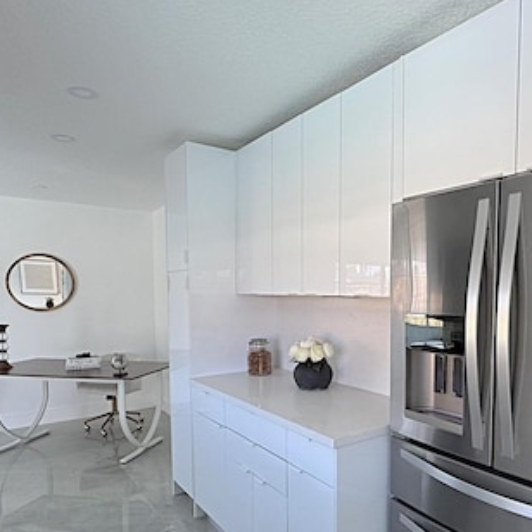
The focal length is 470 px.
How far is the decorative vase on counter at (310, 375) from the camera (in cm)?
265.4
